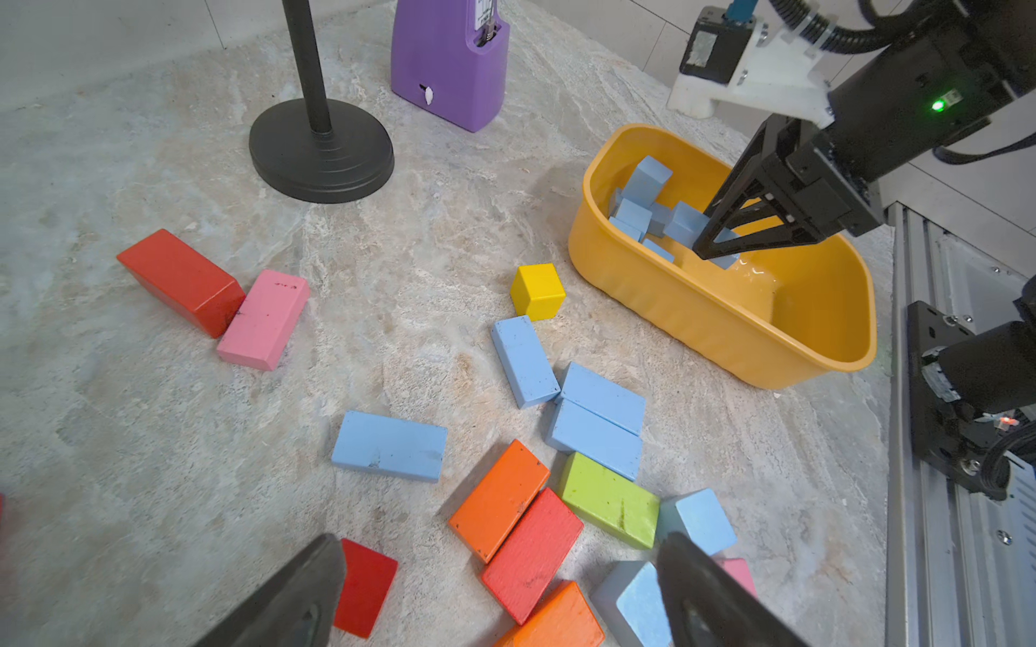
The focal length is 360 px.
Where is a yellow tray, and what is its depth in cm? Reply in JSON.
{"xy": [815, 327], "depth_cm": 30.1}
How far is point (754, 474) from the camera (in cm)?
25.8
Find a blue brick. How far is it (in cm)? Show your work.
Position in the image: (692, 515)
Edges: (656, 537), (726, 516)
Apparent span = √((726 - 656)² + (537 - 516)²) = 73 px
Physical span ≈ 4.1 cm
Distance from the camera = focal length × physical span / apparent span = 360 × 4.1 / 73 = 20.2 cm
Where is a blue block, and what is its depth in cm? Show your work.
Position in the image: (383, 446)
Edges: (338, 437), (442, 456)
Apparent span = √((442 - 338)² + (456 - 437)²) = 106 px
Physical span ≈ 5.7 cm
Distance from the camera = focal length × physical span / apparent span = 360 × 5.7 / 106 = 19.4 cm
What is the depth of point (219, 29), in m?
0.359
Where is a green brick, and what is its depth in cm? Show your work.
Position in the image: (609, 500)
Edges: (562, 473), (655, 527)
Apparent span = √((655 - 562)² + (527 - 473)²) = 108 px
Physical span ≈ 6.1 cm
Distance from the camera = focal length × physical span / apparent span = 360 × 6.1 / 108 = 20.3 cm
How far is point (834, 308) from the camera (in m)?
0.296
